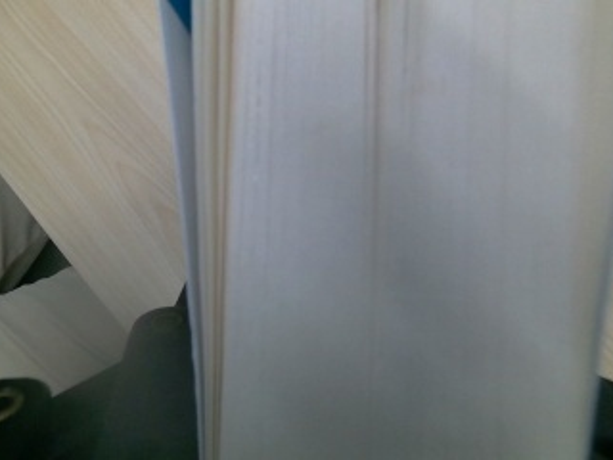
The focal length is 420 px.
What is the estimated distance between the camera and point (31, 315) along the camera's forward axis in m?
0.385

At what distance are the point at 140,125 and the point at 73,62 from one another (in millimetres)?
75

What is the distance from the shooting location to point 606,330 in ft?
0.908

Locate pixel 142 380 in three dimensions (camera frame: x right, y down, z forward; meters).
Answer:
(-0.026, 0.023, 0.063)

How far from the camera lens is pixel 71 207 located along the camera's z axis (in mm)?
287

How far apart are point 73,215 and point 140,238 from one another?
0.174 feet

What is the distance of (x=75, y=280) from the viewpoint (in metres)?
0.407

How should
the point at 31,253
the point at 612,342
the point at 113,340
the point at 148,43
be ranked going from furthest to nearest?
the point at 31,253 > the point at 113,340 > the point at 148,43 > the point at 612,342

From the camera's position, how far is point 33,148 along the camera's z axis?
293mm

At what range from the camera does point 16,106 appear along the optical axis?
297mm

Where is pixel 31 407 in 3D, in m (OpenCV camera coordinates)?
(-0.040, 0.026, 0.058)

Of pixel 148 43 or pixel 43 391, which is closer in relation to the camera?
pixel 43 391

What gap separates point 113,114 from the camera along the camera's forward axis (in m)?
0.295

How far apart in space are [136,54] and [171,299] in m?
0.182

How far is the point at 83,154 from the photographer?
0.292 meters

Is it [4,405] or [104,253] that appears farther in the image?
[104,253]

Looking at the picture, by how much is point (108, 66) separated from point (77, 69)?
24 mm
